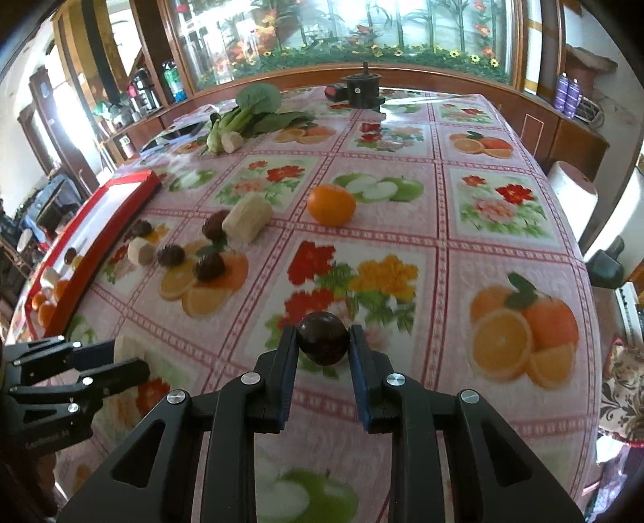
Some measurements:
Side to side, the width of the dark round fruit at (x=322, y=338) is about 1.1 inches.
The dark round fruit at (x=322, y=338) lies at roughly 4.3 inches from the camera.
